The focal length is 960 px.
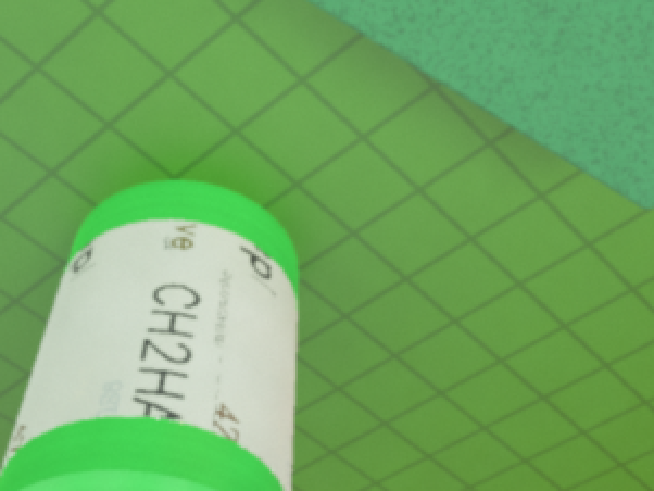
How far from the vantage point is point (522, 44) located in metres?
0.17

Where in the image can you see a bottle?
[153, 442]

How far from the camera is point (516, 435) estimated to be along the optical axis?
299mm

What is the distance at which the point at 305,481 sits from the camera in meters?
0.32

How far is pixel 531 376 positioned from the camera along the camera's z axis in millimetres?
281
